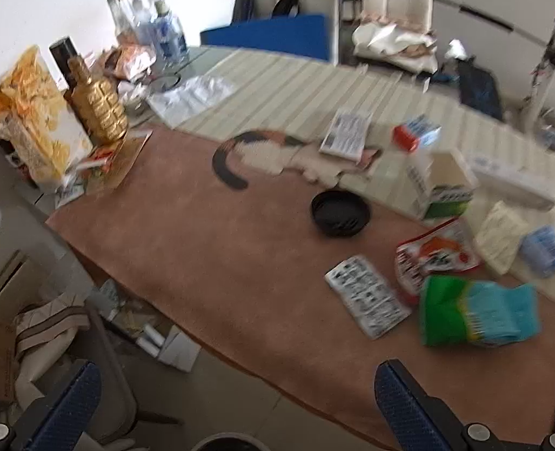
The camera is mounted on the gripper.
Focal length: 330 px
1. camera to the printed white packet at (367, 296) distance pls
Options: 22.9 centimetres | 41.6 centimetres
41.6 centimetres
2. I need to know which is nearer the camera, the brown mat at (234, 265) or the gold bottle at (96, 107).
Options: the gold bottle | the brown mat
the brown mat
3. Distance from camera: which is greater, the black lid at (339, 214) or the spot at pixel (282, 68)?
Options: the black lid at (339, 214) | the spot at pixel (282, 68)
the spot at pixel (282, 68)
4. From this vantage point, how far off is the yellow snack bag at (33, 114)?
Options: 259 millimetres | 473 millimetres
473 millimetres
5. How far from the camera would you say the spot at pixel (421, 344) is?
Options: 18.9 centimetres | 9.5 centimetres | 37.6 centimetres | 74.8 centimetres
37.6 centimetres
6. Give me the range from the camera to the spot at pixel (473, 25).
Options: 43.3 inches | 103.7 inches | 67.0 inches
67.0 inches
